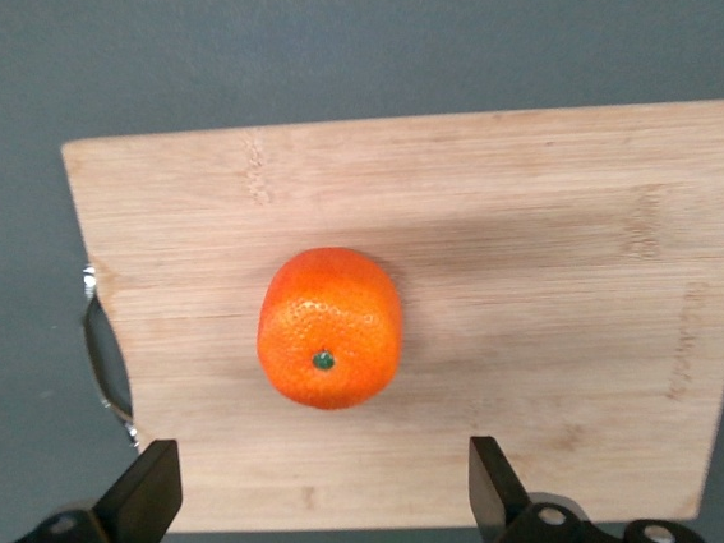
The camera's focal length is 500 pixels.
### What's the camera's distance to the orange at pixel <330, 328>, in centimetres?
20.0 centimetres.

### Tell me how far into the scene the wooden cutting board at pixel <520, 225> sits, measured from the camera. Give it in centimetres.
23.8 centimetres.

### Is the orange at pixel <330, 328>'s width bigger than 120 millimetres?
No.

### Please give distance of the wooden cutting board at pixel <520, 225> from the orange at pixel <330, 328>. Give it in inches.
4.2 inches.

